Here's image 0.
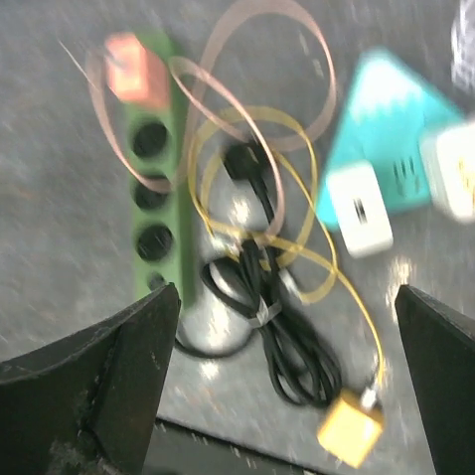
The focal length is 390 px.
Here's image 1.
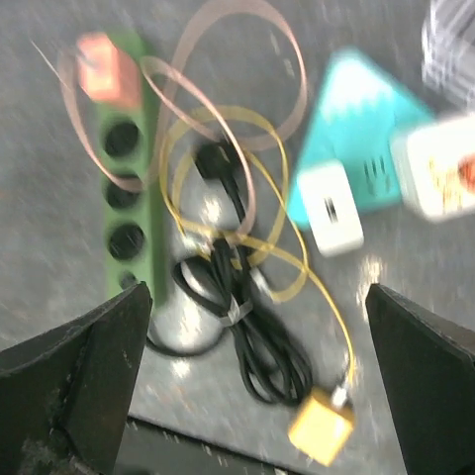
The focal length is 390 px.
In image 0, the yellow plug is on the right.
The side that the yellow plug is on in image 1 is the right.
